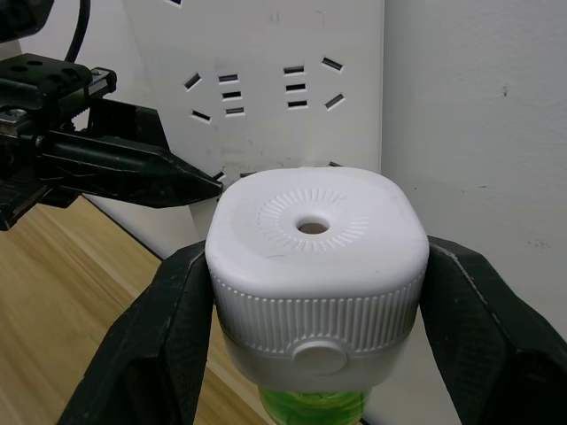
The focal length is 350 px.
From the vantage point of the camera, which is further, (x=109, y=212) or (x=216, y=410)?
(x=109, y=212)

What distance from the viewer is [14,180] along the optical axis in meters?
0.136

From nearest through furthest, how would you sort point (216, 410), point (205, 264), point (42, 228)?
point (205, 264) < point (216, 410) < point (42, 228)

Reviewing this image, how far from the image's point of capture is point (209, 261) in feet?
0.267

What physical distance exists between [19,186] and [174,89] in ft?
0.240

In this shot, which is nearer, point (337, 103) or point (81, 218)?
point (337, 103)

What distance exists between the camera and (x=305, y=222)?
9.6 cm

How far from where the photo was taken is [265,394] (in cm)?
10.3

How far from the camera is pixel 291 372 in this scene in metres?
0.083

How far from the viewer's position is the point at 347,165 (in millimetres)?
136

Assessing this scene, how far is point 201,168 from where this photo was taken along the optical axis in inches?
5.75

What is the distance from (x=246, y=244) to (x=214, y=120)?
68 millimetres

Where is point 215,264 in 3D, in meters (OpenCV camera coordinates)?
(-0.016, 0.012, 0.079)

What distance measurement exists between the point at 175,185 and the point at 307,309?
0.089 meters

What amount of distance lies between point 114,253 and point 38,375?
159mm

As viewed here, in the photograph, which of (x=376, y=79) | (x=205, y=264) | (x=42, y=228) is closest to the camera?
(x=205, y=264)

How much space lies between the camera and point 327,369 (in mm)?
82

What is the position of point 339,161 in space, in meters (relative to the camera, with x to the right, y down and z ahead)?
(0.022, -0.020, 0.135)

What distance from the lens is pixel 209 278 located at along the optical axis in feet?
0.292

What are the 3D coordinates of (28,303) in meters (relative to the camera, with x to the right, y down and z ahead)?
(-0.303, 0.107, 0.406)

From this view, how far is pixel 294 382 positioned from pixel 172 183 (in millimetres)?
90

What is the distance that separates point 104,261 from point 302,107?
0.416 meters
